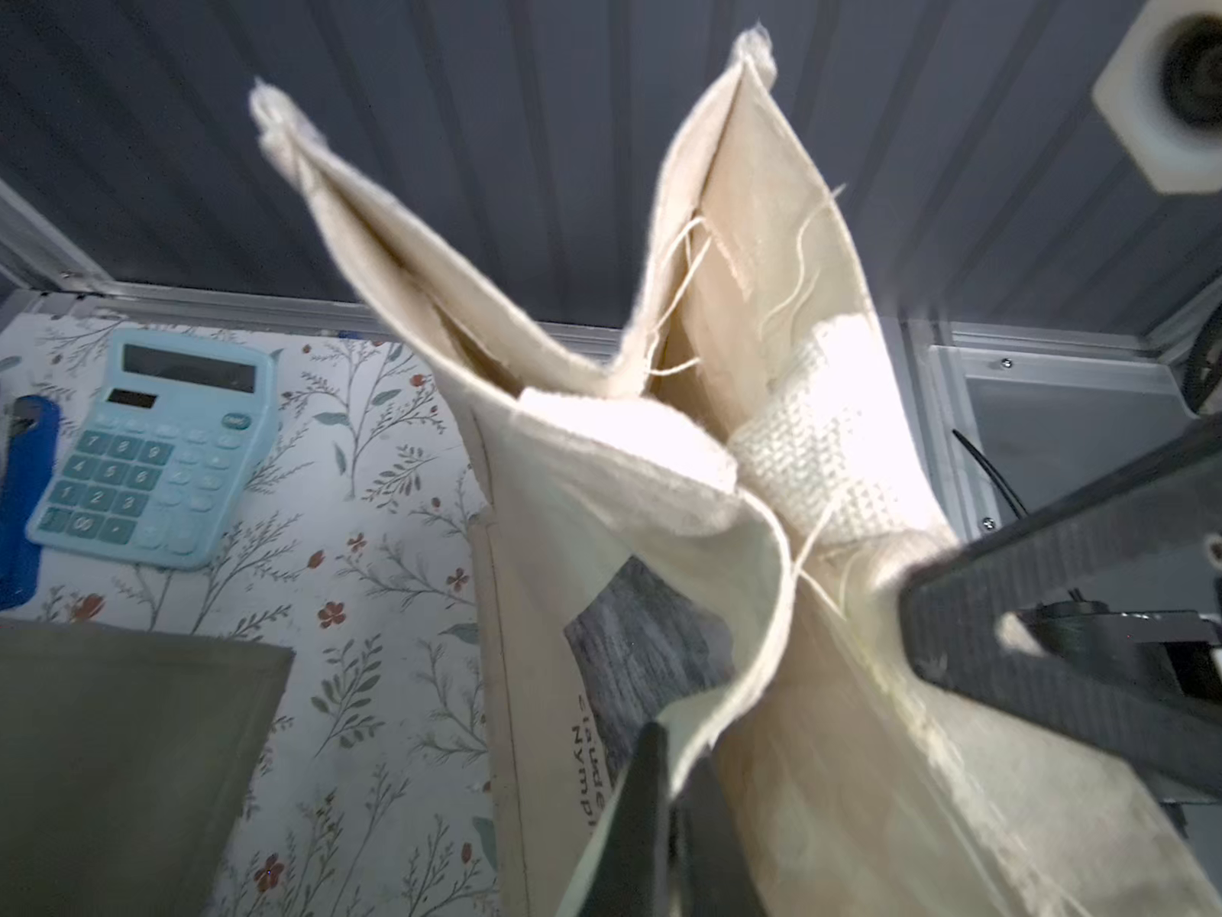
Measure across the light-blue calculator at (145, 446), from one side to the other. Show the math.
Actual size ~ 12.2 cm
Opposite edges: (86, 419), (243, 490)
Size in pixels = sqrt((243 - 86)**2 + (490 - 419)**2) = 172 px
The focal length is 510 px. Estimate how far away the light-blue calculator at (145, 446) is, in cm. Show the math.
Distance = focal length * actual size / size in pixels = 510 * 12.2 / 172 = 36.2 cm
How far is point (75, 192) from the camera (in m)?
0.40
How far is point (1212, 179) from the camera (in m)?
0.09
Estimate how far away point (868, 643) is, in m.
0.10
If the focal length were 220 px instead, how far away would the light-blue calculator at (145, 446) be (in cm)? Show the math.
Distance = focal length * actual size / size in pixels = 220 * 12.2 / 172 = 15.6 cm
